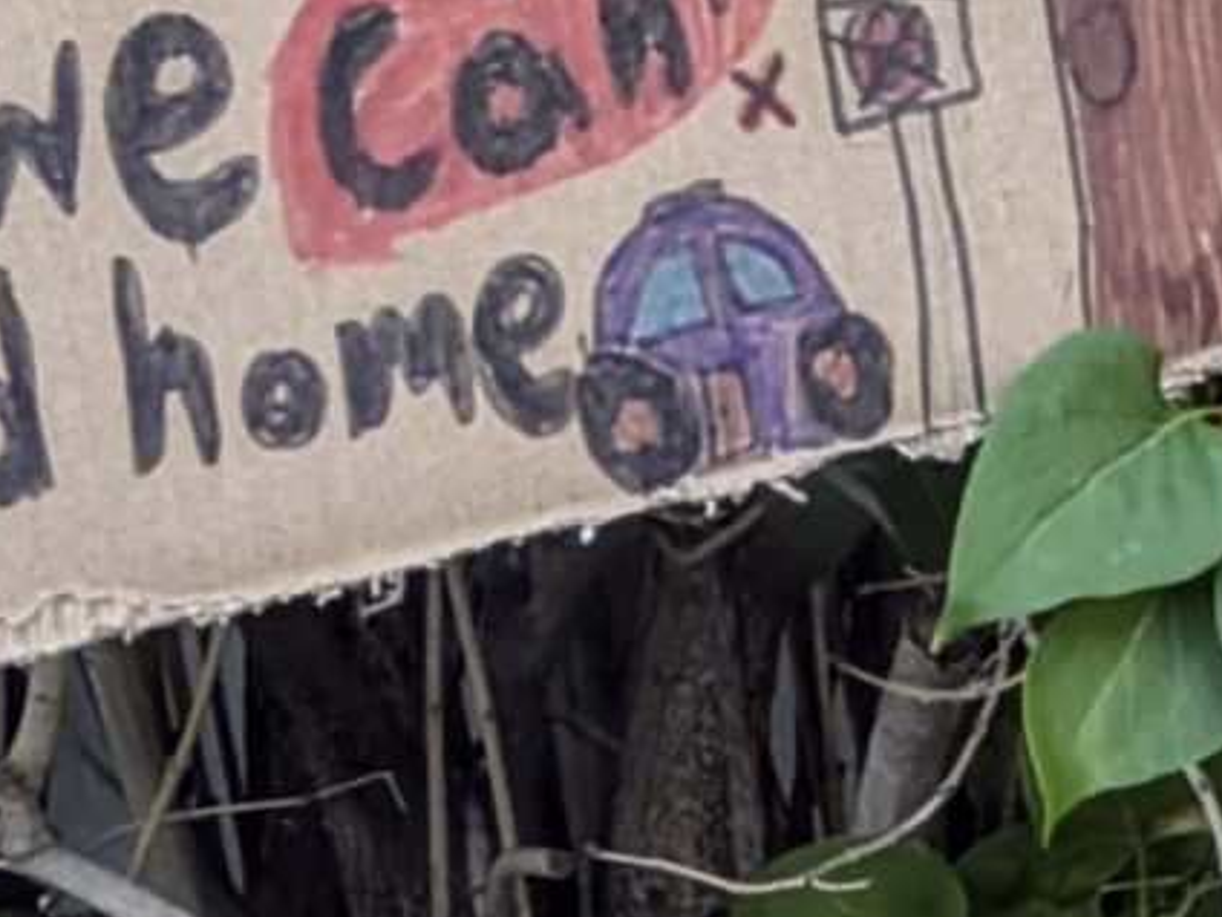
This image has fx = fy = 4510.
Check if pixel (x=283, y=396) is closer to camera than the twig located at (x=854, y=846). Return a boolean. True
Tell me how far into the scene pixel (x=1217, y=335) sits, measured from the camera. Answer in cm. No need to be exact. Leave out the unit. 92
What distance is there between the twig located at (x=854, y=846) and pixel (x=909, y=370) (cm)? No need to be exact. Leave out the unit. 30
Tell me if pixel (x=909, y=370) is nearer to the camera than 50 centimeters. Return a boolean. False
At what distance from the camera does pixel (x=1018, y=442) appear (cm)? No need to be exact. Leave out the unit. 90
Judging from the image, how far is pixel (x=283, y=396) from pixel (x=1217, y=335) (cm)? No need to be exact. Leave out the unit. 19
